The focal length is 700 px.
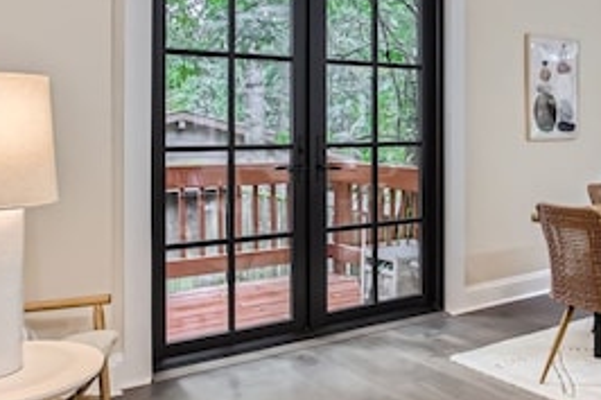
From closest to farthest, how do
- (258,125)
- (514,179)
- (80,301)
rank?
(80,301), (258,125), (514,179)

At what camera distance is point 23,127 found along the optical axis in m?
2.06

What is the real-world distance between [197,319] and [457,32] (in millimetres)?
2329

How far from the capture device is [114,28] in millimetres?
3447

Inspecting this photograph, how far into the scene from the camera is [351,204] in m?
4.26

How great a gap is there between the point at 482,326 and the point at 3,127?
3.04m

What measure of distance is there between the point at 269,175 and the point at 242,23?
835 millimetres

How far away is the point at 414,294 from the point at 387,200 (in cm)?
68

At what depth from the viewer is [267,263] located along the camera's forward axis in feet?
13.3

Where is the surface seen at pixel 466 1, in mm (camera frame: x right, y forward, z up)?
(1095, 4409, 1314)

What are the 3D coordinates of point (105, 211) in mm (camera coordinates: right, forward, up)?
(-858, 3469, -37)

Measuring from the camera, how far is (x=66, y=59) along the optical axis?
331cm

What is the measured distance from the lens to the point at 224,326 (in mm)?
3973

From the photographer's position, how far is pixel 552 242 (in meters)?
3.16

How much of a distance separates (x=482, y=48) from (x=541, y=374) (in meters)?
2.22

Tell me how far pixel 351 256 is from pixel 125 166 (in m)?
1.46

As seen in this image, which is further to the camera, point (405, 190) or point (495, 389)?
point (405, 190)

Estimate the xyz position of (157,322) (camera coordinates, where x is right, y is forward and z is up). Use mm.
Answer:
(-677, 3781, -595)

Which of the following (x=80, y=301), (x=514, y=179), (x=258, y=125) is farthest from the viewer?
(x=514, y=179)

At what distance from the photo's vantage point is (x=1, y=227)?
2.12m

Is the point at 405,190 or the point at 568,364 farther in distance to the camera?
the point at 405,190

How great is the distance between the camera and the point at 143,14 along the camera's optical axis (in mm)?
3471
